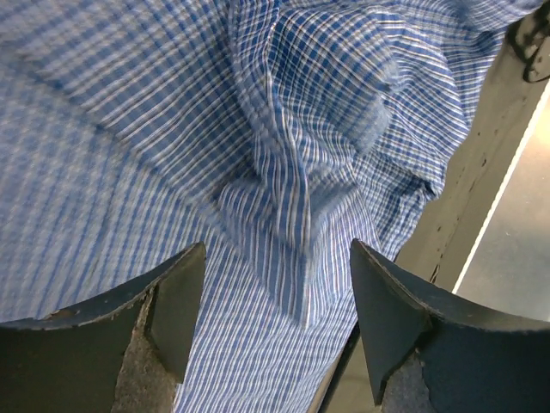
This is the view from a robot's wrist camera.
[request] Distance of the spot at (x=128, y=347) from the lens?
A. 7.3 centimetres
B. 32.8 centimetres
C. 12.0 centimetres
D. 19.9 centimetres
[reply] A. 7.3 centimetres
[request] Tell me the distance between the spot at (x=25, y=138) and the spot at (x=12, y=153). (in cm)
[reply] 0.9 centimetres.
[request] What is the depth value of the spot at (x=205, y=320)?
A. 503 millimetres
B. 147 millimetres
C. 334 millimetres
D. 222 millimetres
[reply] D. 222 millimetres
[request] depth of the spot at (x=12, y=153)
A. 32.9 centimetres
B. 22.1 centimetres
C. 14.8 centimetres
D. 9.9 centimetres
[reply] C. 14.8 centimetres
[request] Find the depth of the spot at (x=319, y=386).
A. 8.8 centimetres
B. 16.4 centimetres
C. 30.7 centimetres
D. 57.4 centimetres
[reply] C. 30.7 centimetres
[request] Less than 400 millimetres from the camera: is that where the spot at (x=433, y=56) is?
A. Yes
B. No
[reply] A. Yes
